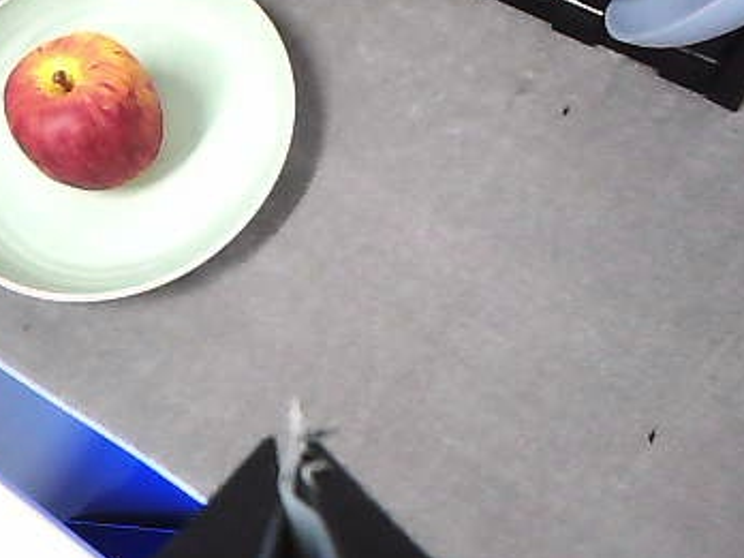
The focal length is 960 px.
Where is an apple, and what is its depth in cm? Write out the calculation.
Location: (82, 110)
Edge pixels: (37, 47), (133, 176)
Apparent size = sqrt((133 - 37)^2 + (176 - 47)^2) = 161 px
Real size ≈ 7.6 cm
Distance from the camera = focal length * real size / apparent size = 960 * 7.6 / 161 = 45.3 cm
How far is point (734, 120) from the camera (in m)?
0.466
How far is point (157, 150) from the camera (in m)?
0.486
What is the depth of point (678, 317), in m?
0.437
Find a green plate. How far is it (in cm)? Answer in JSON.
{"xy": [217, 88], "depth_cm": 51.0}
